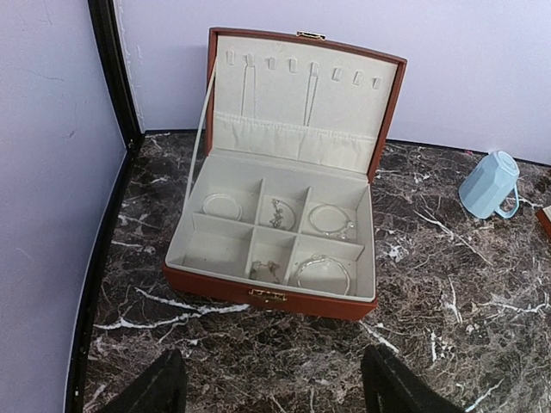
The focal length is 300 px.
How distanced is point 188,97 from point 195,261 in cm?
29.7

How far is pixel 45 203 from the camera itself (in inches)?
11.04

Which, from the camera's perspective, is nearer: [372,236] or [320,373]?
[320,373]

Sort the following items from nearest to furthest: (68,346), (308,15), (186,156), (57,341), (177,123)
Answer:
(57,341), (68,346), (308,15), (186,156), (177,123)

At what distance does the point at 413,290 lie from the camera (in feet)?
1.167

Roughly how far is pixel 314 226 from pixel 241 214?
0.332 ft

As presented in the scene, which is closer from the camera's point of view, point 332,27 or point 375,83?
point 375,83

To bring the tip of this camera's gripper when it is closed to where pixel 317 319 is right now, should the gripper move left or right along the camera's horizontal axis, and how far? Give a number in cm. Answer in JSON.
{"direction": "right", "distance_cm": 5.5}

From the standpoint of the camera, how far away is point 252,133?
15.15 inches

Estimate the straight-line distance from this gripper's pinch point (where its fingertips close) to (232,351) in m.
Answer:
0.235

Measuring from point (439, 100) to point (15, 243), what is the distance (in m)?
0.701

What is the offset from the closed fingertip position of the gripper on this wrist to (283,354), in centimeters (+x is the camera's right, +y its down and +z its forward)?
(1.5, 10.8, 20.8)

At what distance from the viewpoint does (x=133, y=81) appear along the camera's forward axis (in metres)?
0.451

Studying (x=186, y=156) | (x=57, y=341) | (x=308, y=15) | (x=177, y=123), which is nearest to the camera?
(x=57, y=341)

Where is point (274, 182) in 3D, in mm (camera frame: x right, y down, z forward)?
(9, -34, 410)

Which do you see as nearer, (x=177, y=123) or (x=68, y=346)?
(x=68, y=346)

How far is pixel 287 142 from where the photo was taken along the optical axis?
1.264 feet

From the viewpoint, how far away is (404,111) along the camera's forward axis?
1.696ft

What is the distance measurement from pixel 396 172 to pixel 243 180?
275mm

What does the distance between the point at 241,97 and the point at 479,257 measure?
0.440 metres

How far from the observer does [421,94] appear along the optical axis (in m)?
0.482

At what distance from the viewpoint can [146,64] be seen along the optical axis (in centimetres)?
42.8

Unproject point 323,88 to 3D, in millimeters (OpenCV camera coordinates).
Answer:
(67, -145, 336)

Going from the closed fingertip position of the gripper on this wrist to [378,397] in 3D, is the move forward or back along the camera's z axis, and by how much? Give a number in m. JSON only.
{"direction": "back", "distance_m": 0.020}

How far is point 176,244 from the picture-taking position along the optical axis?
32.1cm

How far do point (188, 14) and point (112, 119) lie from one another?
8.86 inches

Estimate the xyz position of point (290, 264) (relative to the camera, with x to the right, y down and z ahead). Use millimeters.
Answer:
(26, 65, 332)
